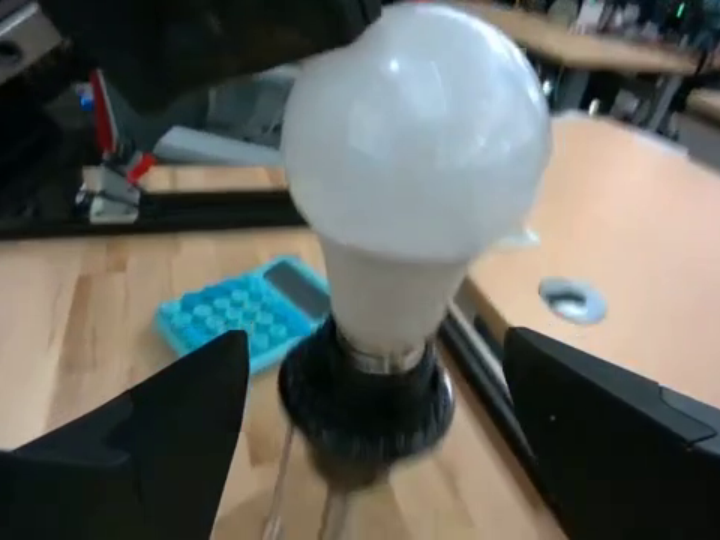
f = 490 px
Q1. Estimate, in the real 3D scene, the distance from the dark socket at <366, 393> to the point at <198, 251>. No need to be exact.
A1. Approx. 18 in

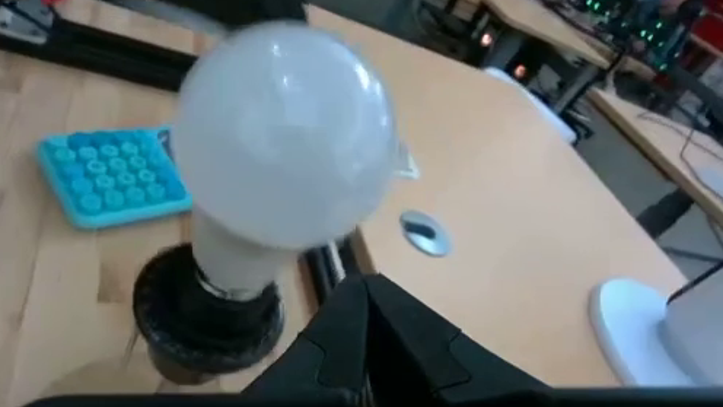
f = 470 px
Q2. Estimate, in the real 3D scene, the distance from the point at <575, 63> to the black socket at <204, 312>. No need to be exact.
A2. Approx. 132 in

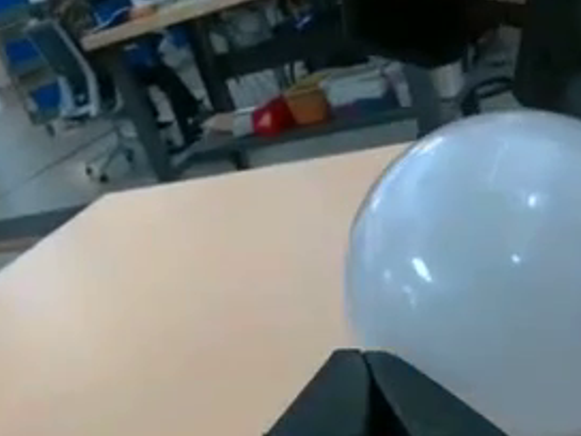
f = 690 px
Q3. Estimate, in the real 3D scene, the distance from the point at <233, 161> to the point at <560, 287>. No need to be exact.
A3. Approx. 111 in

